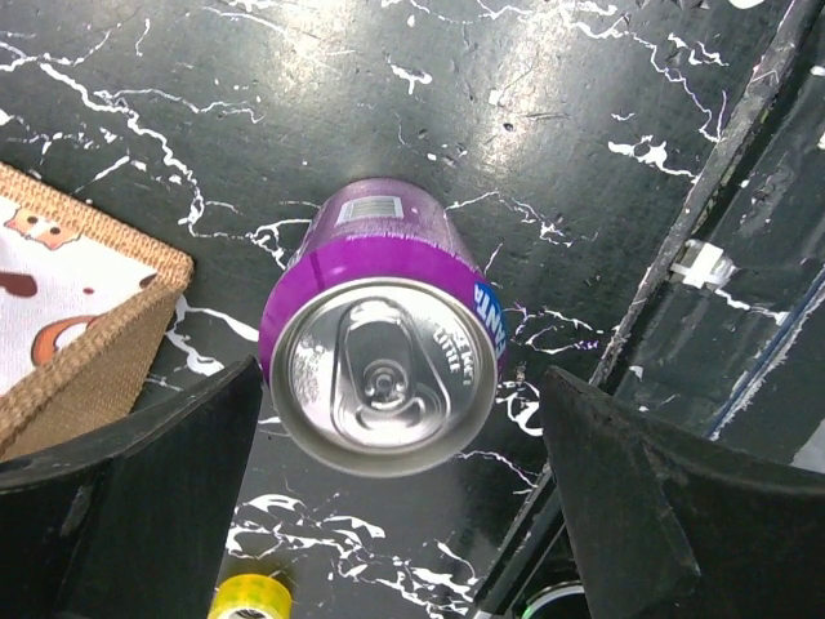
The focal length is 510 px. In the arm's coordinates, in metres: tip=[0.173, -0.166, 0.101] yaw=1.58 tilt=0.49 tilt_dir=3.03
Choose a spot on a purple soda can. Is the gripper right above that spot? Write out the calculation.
Purple soda can: pixel (382, 323)
Where the gripper would land: (396, 377)
Gap right in the image ~ -0.005 m
Gap up in the image ~ 0.026 m
Image right, in the arm's axes = (cos(yaw), sin(yaw)) = (cos(1.58), sin(1.58)) = (-0.009, 1.000)
Image up, in the arm's axes = (-sin(yaw), cos(yaw)) = (-1.000, -0.009)
Move = gap right * image right + gap up * image up = -0.005 * (-0.009, 1.000) + 0.026 * (-1.000, -0.009) = (-0.026, -0.005) m
Goal = tip + move = (0.173, -0.166) + (-0.026, -0.005) = (0.147, -0.171) m
Distance to move = sqrt((-0.026)**2 + (-0.005)**2) = 0.026 m
Lined up (within 0.02 m)? 0.026 >= 0.02, so no
